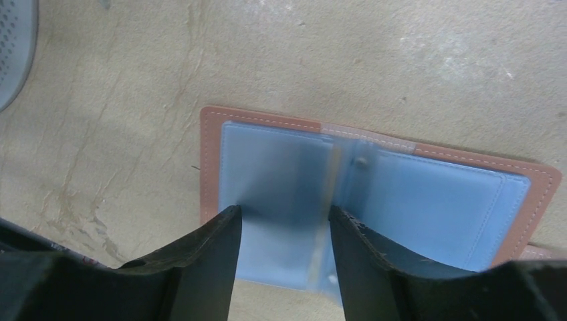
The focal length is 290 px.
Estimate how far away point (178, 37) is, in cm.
13.4
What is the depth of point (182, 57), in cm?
13.8
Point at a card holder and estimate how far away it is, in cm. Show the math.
Location: (440, 205)
Edge pixels: (219, 193), (498, 248)
Apparent size = √((498 - 219)² + (248 - 193)²) = 284 px
Actual size ≈ 14.5 cm
Depth = focal length · actual size / apparent size = 290 · 14.5 / 284 = 14.8 cm
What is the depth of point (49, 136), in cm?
17.2
